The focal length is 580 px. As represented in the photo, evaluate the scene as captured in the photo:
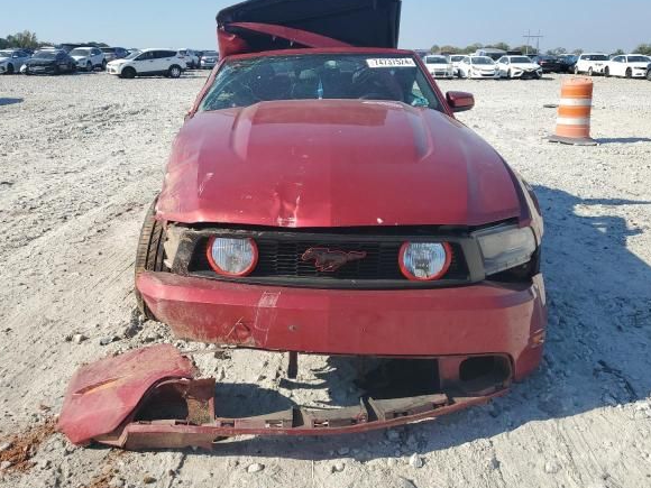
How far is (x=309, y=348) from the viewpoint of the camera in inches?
83.7

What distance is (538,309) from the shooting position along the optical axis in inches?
90.3

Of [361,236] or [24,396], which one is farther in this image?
[24,396]

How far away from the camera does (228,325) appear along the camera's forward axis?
213 cm

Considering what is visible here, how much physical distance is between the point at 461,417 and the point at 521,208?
0.94m

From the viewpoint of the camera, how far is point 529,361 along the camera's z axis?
2.32 meters

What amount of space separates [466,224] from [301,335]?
2.43ft

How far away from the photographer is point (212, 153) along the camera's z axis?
8.28 feet

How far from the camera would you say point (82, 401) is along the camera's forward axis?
7.75 feet

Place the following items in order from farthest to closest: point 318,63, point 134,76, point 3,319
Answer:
point 134,76 > point 318,63 > point 3,319

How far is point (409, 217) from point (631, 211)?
421cm

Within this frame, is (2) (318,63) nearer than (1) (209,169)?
No

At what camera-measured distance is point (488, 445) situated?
2.35 m

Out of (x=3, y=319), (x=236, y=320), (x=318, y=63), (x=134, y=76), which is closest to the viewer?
(x=236, y=320)

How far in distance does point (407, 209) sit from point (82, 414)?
59.4 inches

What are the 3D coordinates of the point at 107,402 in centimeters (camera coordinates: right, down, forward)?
(-86, 62, 227)

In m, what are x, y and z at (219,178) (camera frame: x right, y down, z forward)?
(-0.43, -0.26, 2.32)

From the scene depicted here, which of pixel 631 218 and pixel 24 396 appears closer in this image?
pixel 24 396

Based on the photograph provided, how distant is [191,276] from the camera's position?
2.25 metres

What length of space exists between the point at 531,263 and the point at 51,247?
141 inches

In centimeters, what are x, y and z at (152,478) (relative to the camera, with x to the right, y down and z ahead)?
(-63, 86, 213)

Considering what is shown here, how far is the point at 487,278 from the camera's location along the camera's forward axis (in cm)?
226

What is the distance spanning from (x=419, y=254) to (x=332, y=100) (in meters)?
1.63
